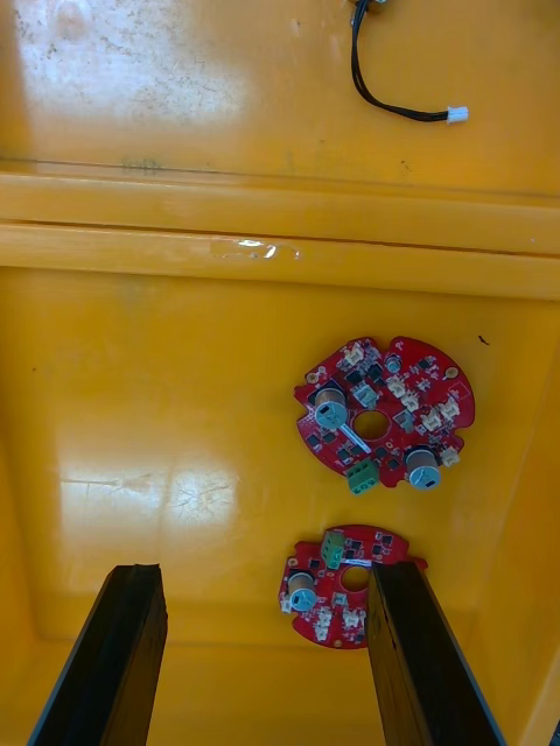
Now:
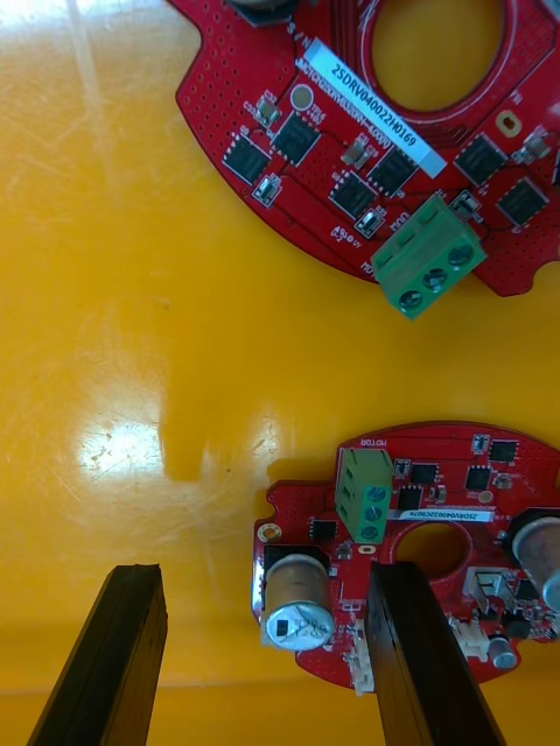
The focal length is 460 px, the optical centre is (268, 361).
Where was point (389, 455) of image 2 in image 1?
[344, 535]
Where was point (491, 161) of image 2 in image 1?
[384, 452]
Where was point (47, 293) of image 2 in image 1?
[233, 463]
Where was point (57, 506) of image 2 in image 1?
[202, 541]
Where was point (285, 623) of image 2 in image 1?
[297, 597]
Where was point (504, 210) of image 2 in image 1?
[387, 464]
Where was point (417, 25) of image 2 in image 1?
[366, 417]
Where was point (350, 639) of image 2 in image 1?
[317, 616]
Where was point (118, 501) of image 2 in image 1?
[229, 542]
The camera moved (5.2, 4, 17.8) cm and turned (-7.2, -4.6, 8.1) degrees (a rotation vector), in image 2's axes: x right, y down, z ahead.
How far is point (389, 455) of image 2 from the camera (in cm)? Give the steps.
Match in image 1: (344, 535)
Lens distortion: small
Without the rotation = (344, 535) rotated by (7.2, 4.6, -8.1) degrees = (398, 460)
Disparity in x = 398 − 389 = 9 px, too small to triangulate
Depth ≈ 10.9 cm
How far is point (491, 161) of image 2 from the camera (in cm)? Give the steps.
Match in image 1: (384, 452)
Lens distortion: small
Without the rotation = (384, 452) rotated by (7.2, 4.6, -8.1) degrees = (430, 375)
Disparity in y = 375 − 161 = 214 px
Pixels from centre = 375 − 361 = 14 px
Depth = (focal length × move down − pixels from centre × move ahead) ÷ disparity = (460 × 4 − 14 × 17.8) ÷ 214 = (1840 − 249.2) ÷ 214 = 1590.8 ÷ 214 = 7.4 cm
